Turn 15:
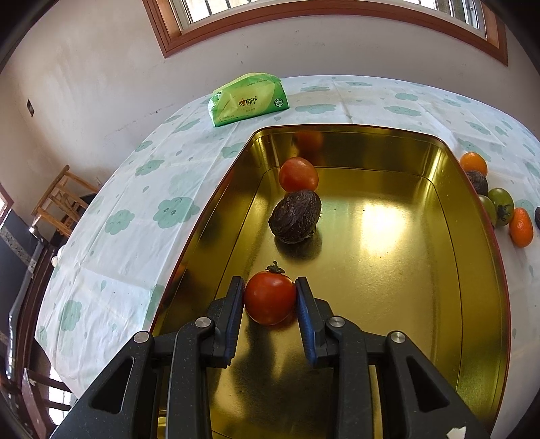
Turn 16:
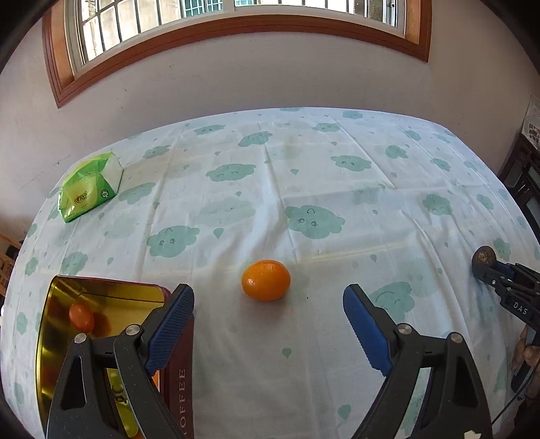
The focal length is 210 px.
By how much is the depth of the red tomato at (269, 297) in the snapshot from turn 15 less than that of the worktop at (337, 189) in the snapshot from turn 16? 157 mm
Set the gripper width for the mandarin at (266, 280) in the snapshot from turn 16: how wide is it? about 40 mm
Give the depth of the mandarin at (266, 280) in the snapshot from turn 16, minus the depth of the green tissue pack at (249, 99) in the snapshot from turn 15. -139 mm
